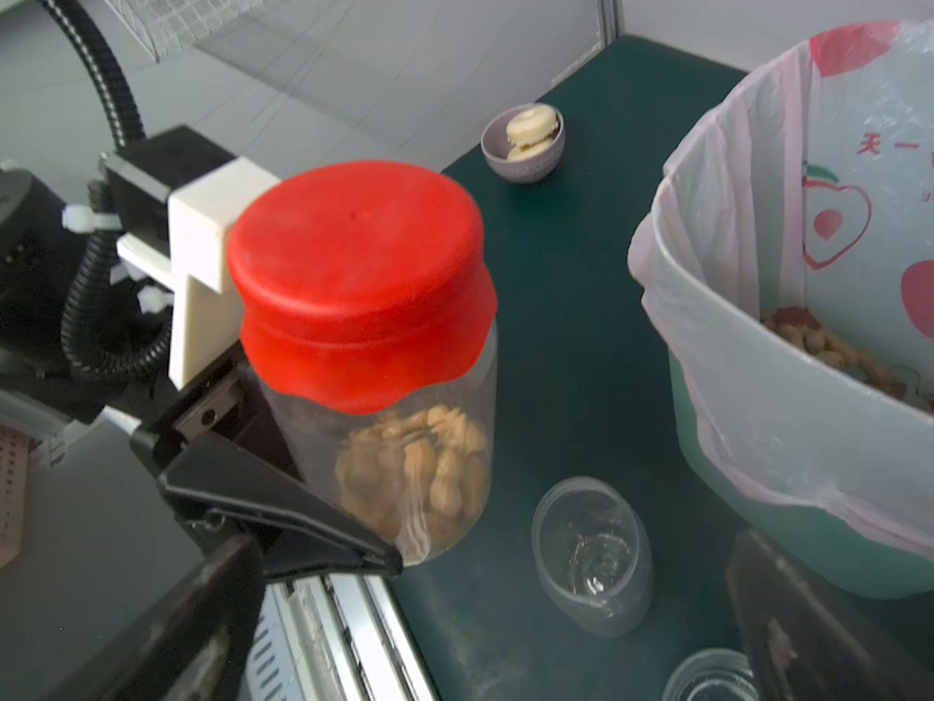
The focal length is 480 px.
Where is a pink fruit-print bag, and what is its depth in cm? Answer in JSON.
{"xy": [911, 185], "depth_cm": 28.8}
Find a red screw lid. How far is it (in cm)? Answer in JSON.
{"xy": [358, 271], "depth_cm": 10.7}
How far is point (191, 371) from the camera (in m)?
0.177
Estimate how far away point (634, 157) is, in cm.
66.0
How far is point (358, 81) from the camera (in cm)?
68.4
